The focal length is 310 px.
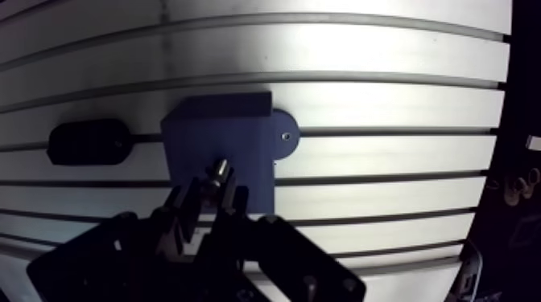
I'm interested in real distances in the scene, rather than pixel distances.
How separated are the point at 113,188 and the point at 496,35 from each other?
43.3 centimetres

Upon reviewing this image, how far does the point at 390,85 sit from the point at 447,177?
126mm

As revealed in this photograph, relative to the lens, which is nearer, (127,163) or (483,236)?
(127,163)

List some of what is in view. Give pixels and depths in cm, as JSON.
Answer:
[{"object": "rounded blue ear", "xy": [284, 135], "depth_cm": 26.3}]

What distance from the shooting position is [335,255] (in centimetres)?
33.9

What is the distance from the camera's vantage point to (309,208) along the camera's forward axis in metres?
0.31

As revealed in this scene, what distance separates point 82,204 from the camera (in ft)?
1.03

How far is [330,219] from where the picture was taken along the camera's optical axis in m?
0.32

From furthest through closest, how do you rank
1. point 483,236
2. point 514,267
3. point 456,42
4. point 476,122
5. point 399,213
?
1. point 514,267
2. point 483,236
3. point 399,213
4. point 476,122
5. point 456,42

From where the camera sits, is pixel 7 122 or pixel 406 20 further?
pixel 7 122

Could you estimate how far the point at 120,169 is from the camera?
29.4cm

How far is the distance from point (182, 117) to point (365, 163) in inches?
6.81

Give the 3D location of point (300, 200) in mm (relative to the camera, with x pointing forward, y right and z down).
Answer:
(303, 33, 41)

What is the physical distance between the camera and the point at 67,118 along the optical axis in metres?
0.27

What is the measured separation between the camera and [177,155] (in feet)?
0.68

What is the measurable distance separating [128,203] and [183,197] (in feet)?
0.65

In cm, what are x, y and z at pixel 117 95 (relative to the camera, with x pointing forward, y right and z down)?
(26.0, -14.0, -6.0)

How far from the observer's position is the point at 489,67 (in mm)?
235
